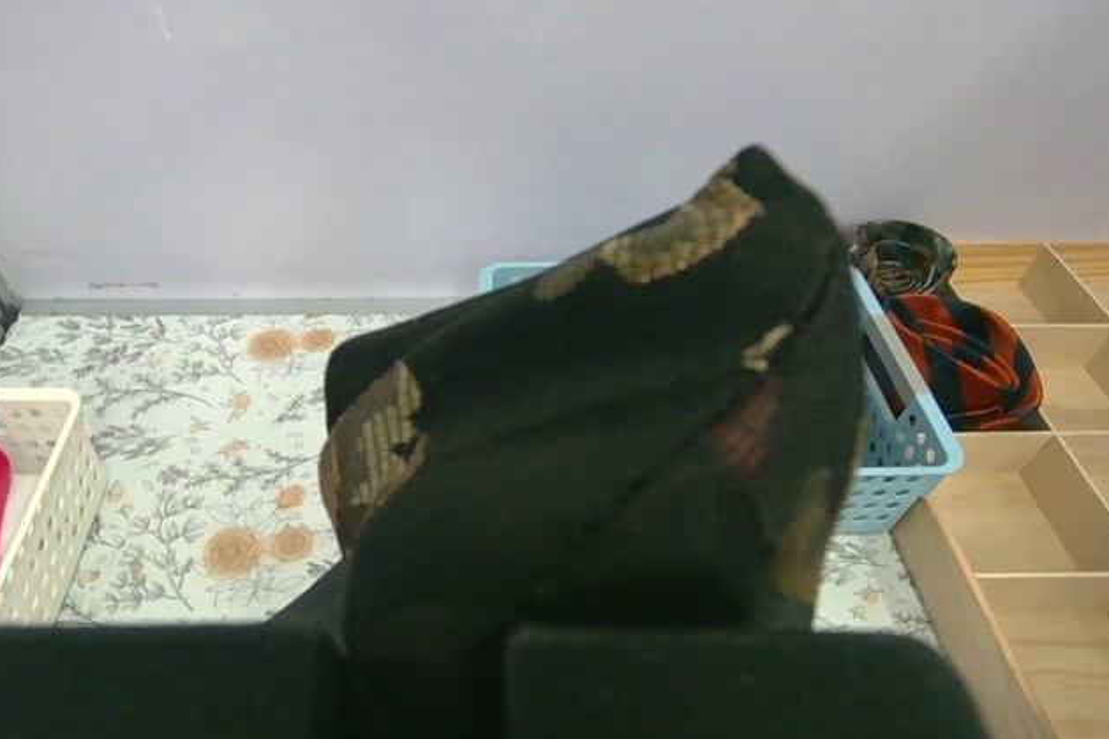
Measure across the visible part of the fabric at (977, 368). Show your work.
True size ≈ 11.1 cm
Edges: (936, 297), (1010, 425)
Size in pixels = √((1010 - 936)² + (425 - 297)²) = 148 px
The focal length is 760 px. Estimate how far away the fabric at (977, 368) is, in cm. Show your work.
Depth = focal length · true size / size in pixels = 760 · 11.1 / 148 = 57.0 cm
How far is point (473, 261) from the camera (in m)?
0.685
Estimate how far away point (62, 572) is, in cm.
48.6
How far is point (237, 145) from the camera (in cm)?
59.5
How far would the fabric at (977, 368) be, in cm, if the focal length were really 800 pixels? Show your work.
Depth = focal length · true size / size in pixels = 800 · 11.1 / 148 = 60.0 cm
